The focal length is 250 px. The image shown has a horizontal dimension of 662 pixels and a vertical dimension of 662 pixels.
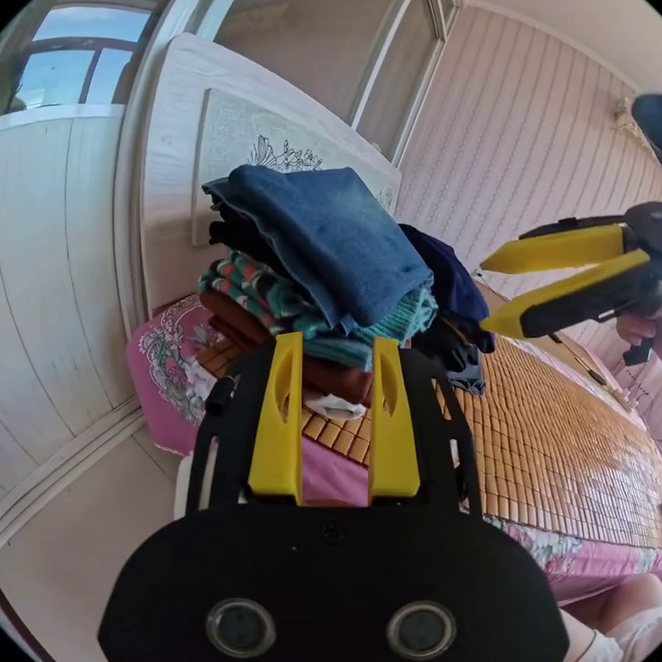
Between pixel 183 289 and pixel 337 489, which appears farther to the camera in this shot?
pixel 183 289

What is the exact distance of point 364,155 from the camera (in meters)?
1.16

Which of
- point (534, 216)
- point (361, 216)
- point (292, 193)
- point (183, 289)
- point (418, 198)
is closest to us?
point (292, 193)

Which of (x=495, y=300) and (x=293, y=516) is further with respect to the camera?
(x=495, y=300)

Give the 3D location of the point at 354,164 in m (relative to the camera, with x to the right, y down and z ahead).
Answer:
(0.113, -0.833, 1.113)

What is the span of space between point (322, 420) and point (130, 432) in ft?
3.00

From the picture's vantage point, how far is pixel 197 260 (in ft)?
1.97

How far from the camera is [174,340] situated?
0.49 m

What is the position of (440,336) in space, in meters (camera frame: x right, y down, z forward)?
(0.243, 0.013, 0.532)

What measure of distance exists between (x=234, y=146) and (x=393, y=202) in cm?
185.3

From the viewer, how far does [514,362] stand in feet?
2.89

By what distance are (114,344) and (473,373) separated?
1090 mm

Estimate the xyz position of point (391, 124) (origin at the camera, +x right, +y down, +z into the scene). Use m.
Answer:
(0.512, -1.802, 1.750)

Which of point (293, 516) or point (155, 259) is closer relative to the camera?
point (293, 516)

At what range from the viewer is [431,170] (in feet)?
6.31

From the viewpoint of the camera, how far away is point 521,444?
47.8 centimetres

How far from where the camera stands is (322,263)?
27.4 cm

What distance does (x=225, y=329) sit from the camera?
404 mm

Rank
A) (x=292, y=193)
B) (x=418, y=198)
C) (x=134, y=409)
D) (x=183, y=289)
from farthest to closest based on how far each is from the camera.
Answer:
(x=418, y=198) > (x=134, y=409) > (x=183, y=289) > (x=292, y=193)

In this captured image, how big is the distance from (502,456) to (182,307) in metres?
0.82

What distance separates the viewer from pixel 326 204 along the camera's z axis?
37.7 centimetres

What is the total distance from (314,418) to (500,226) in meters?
2.32

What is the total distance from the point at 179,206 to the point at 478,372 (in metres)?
0.87
